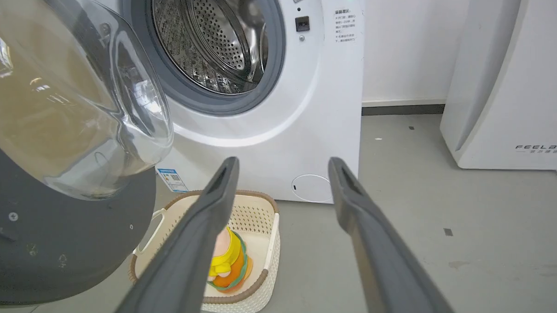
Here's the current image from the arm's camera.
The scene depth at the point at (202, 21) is 73.9 cm.
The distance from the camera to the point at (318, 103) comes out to 43.3 cm.
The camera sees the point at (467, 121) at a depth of 59.1 cm.
